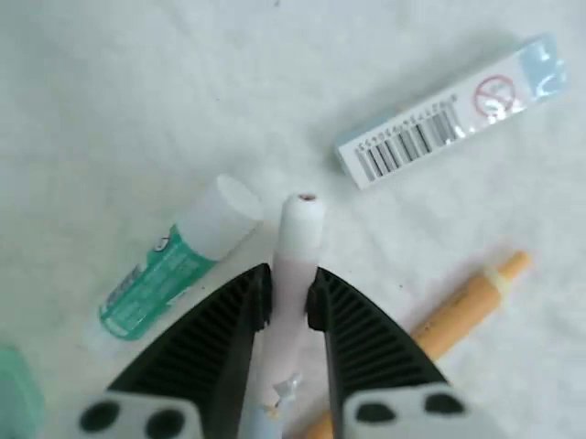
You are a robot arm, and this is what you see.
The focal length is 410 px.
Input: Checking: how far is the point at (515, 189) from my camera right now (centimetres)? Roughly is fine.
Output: 14cm
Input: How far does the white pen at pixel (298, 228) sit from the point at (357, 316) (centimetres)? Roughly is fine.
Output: 3cm
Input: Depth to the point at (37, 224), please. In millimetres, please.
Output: 160mm
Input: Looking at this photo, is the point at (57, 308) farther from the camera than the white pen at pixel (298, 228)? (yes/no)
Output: yes
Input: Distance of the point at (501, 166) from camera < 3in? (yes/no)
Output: no
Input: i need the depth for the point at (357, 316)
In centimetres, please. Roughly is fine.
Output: 11cm
